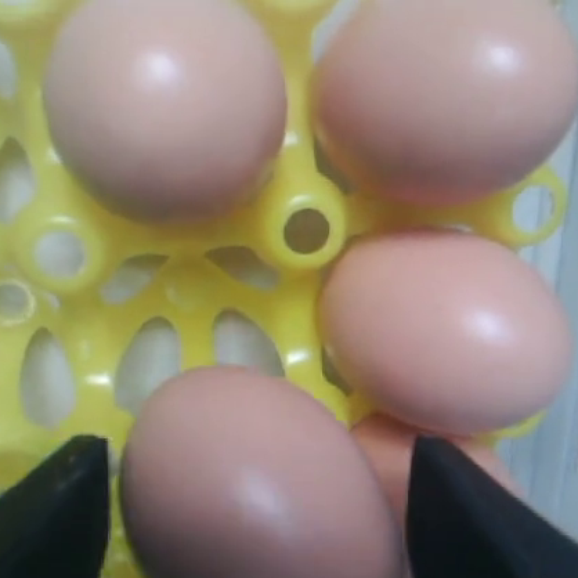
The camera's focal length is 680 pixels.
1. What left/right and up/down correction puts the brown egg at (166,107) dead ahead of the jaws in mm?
14 mm to the left and 64 mm up
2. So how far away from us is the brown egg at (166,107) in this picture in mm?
~99 mm
